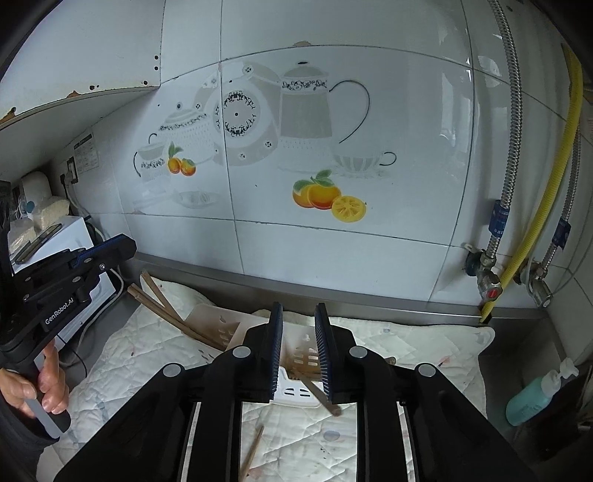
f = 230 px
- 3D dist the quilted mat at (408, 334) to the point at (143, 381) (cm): 48.5
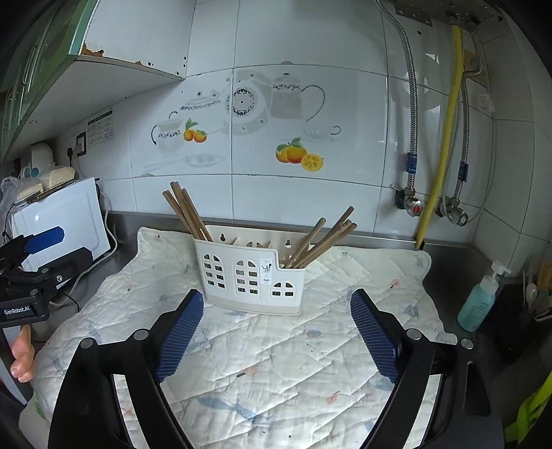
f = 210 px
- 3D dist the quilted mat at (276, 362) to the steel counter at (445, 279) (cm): 49.1
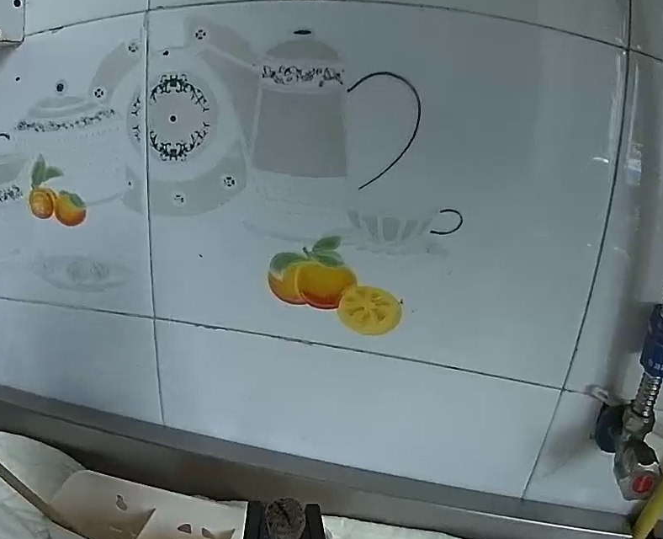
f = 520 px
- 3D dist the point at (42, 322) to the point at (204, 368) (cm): 17.5
